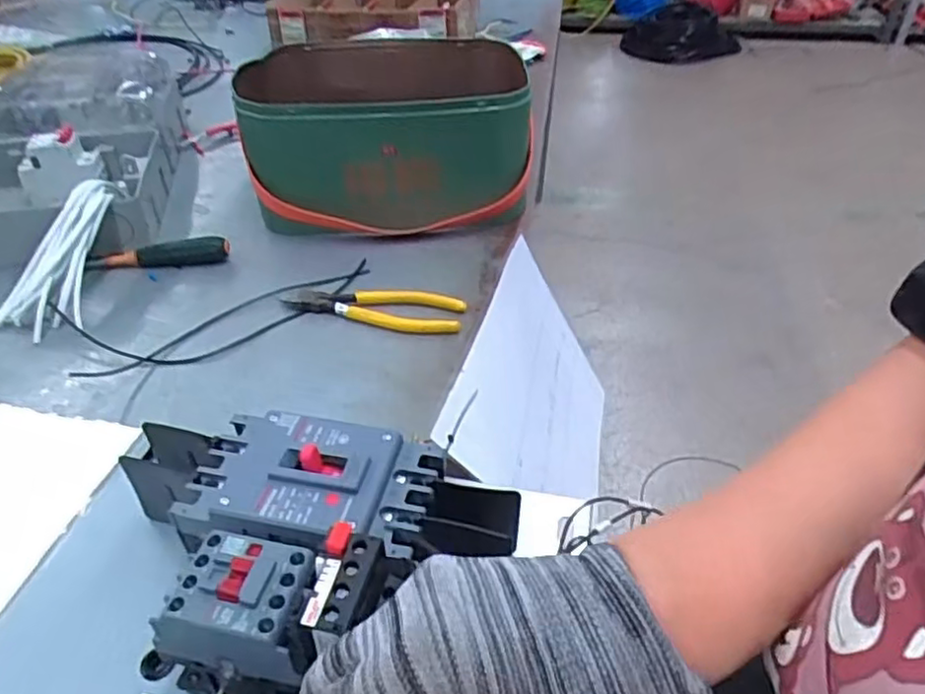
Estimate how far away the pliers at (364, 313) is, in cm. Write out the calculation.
Opposite edges: (288, 307), (467, 307)
Real size parallel to the image plane ≈ 16.2 cm
Size in the image = 467 - 288 = 179 px
Focal length ≈ 670 px
Distance from the camera = focal length × real size / size in the image = 670 × 16.2 / 179 = 60.6 cm
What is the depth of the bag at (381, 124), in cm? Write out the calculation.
Opposite edges: (239, 140), (531, 134)
Real size parallel to the image plane ≈ 33.5 cm
Size in the image = √((531 - 239)² + (140 - 134)²) = 292 px
Distance from the camera = focal length × real size / size in the image = 670 × 33.5 / 292 = 76.9 cm
